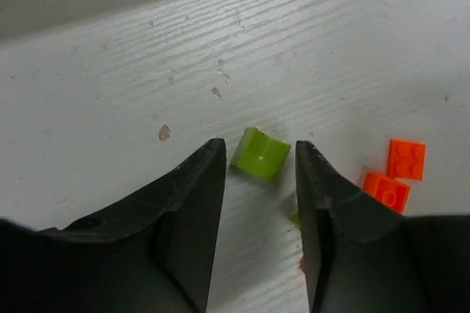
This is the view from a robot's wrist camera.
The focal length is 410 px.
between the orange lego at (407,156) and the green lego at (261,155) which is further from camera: Farther: the orange lego
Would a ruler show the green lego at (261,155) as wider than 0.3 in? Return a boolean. True
